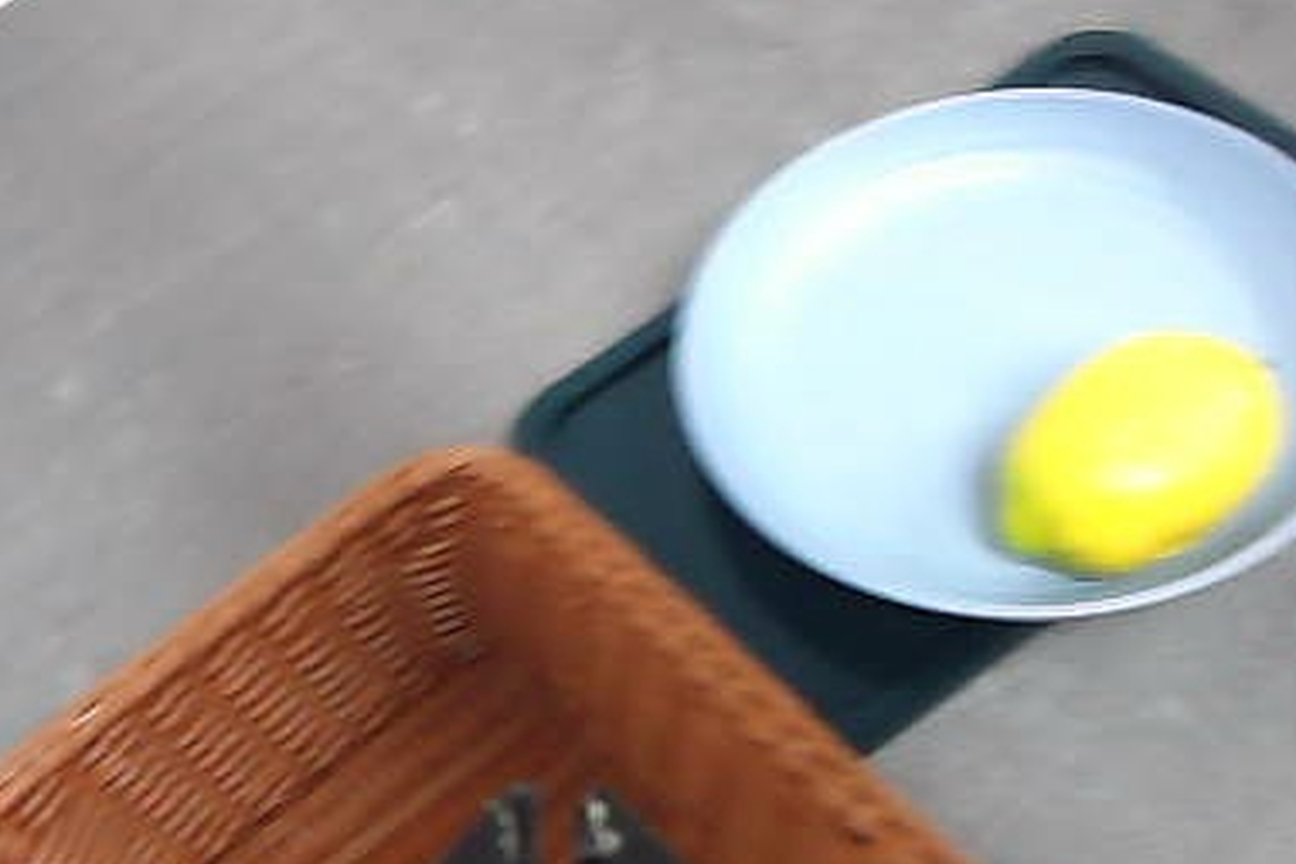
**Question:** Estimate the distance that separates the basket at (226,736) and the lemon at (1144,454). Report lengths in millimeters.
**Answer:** 262

